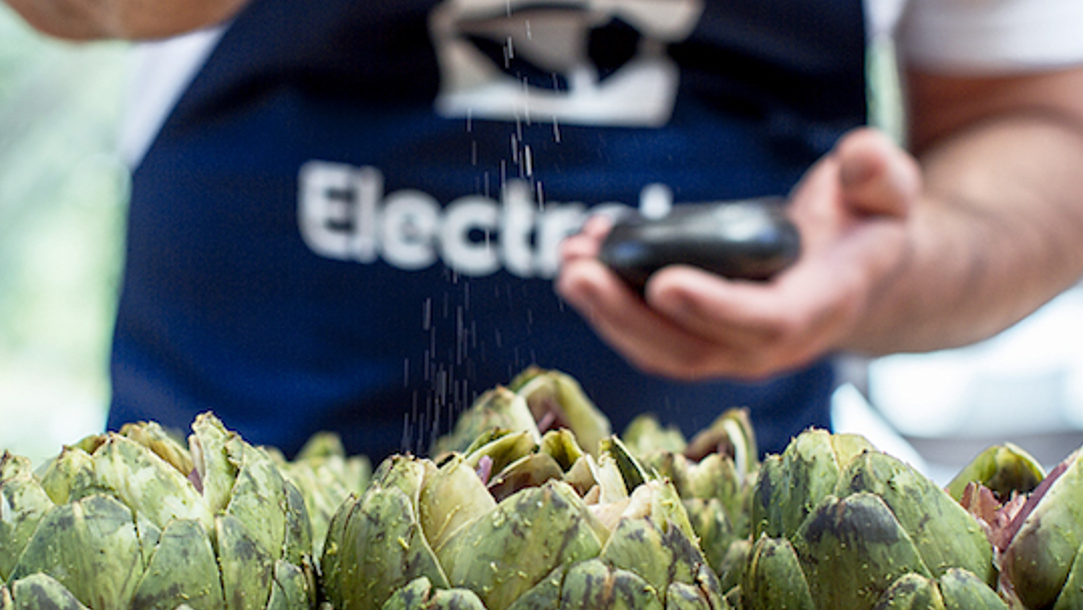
Prompt: If I'm looking through this camera, how far away is the black handheld object at (705, 242)? No need to be exact.
Response: 1070 millimeters

Prompt: What is the longest measurement of the black handheld object at (705, 242)? No need to be exact.
Response: 80 millimeters

